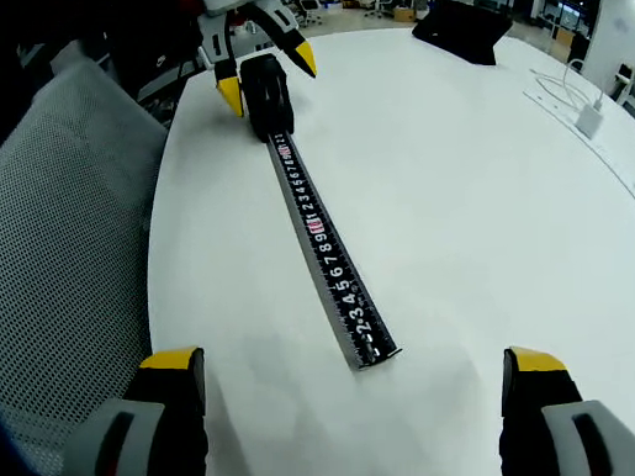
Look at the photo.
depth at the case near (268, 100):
233 millimeters
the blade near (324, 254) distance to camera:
170 millimeters
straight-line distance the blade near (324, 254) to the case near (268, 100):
169 millimeters
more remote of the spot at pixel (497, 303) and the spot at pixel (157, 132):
the spot at pixel (157, 132)
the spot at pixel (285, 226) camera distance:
203 millimeters
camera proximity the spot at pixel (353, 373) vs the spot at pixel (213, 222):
the spot at pixel (353, 373)
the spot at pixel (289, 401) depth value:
134 millimeters
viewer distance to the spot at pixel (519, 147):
221 millimeters
